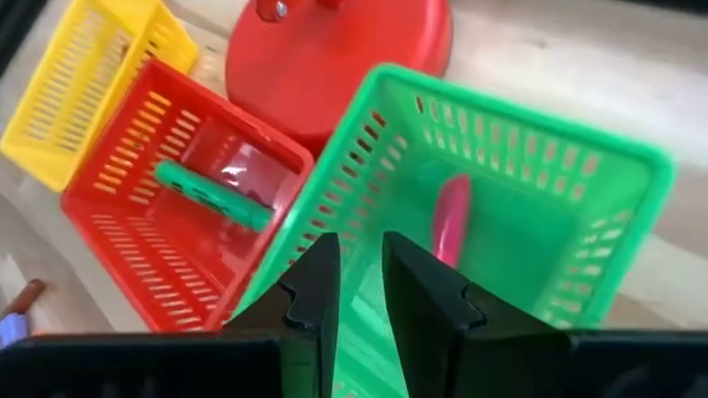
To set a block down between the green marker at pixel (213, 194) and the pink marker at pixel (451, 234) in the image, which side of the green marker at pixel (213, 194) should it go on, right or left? right
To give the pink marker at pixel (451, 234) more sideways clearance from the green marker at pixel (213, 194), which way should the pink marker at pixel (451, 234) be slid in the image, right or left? right
